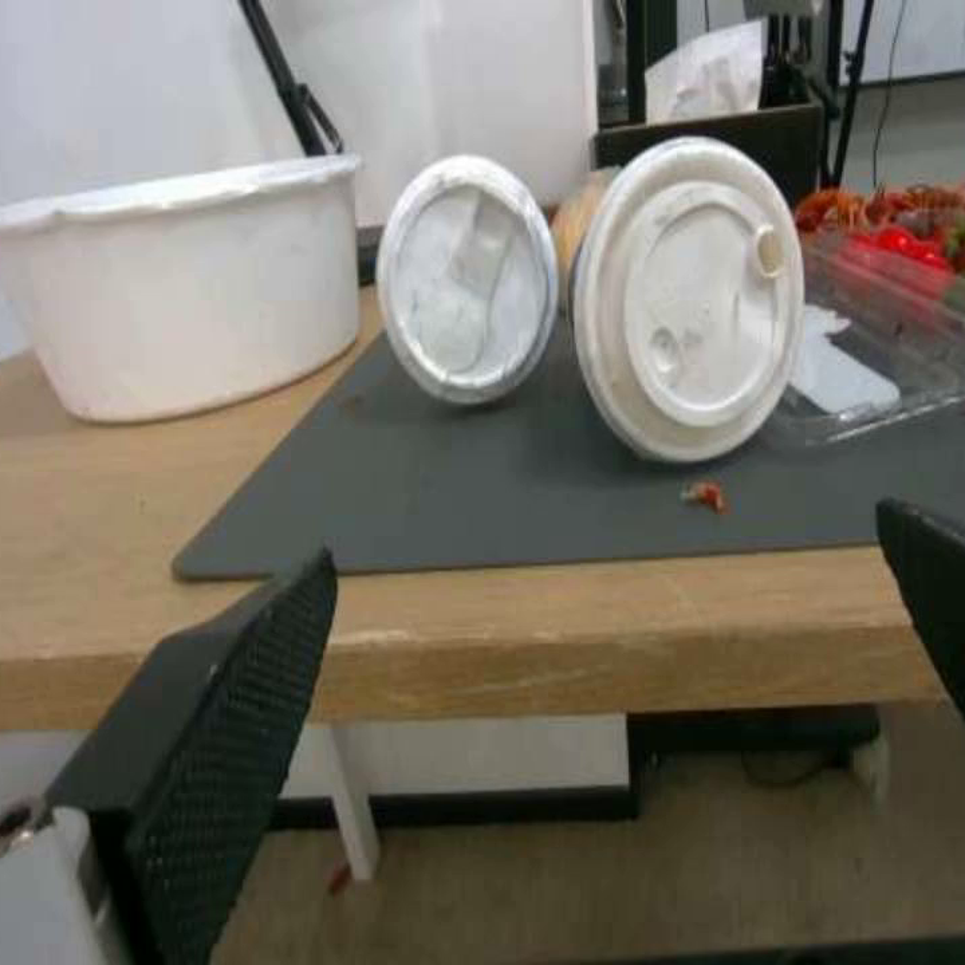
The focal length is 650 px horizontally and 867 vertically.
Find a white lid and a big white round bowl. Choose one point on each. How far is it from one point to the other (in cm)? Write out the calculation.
White lid: pixel (689, 272), depth ≈ 22.7 cm
Big white round bowl: pixel (174, 296), depth ≈ 34.5 cm
Difference across the image ≈ 24.7 cm
Depth difference = 34.5 - 22.7 = 11.8 cm
Distance = √(difference across the image² + depth difference²) = √(24.7² + 11.8²) = 27.4 cm
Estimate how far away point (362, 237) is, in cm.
65.6
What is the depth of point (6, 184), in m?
0.804
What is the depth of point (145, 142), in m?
0.778
